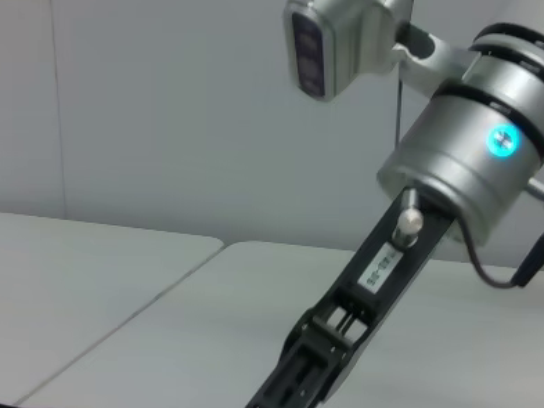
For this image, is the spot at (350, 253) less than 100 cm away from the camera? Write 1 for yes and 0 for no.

1

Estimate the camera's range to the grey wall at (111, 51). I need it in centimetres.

89.4

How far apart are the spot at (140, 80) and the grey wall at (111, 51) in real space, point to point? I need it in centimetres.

4.4

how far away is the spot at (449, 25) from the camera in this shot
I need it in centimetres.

79.2

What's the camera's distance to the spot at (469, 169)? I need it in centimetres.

39.3

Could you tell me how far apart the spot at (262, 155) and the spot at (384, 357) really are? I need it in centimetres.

31.9

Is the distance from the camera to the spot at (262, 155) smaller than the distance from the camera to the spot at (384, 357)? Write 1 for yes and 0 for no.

0

